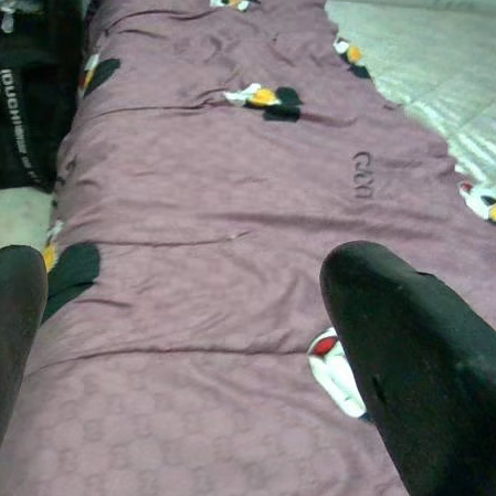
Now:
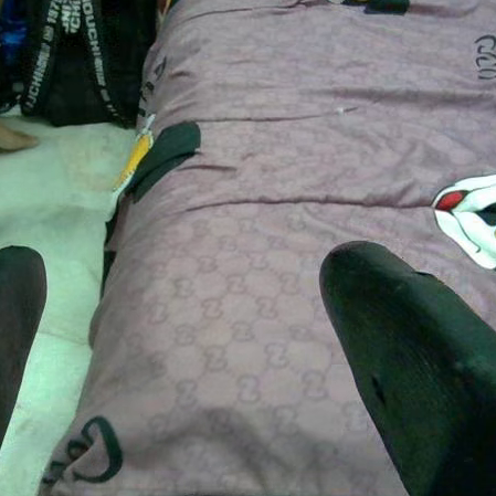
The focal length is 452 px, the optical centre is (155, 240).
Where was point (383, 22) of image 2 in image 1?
[278, 131]
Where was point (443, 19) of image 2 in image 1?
[330, 129]
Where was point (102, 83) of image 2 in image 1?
[23, 150]
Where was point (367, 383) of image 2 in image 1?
on the gripper
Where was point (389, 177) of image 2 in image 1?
[272, 318]
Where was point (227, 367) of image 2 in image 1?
out of view
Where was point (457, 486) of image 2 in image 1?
on the gripper
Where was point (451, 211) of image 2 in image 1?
[324, 357]
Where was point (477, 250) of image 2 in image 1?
[346, 398]
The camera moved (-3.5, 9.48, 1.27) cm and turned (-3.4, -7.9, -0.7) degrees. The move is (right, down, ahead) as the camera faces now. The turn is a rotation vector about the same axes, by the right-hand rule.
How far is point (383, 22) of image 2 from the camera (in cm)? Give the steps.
Same point in image 1: (278, 131)
Lens distortion: small
Without the rotation = (278, 131) rotated by (3.4, 7.9, 0.7) degrees = (352, 98)
Shift in y = 98 - 22 = 76 px
Pixels from centre = 98 - 240 = -142 px
Depth = (focal length * move down - pixels from centre * move ahead) / shift = (452 * 9.48 - (-142) * 1.27) / 76 = (4284.96 - (-180.34)) / 76 = 4465.3 / 76 = 58.8 cm
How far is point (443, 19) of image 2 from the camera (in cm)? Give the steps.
Same point in image 1: (330, 129)
Lens distortion: small
Without the rotation = (330, 129) rotated by (3.4, 7.9, 0.7) degrees = (412, 94)
Shift in y = 94 - 19 = 75 px
Pixels from centre = 94 - 240 = -146 px
Depth = (focal length * move down - pixels from centre * move ahead) / shift = (452 * 9.48 - (-146) * 1.27) / 75 = (4284.96 - (-185.42)) / 75 = 4470.38 / 75 = 59.6 cm
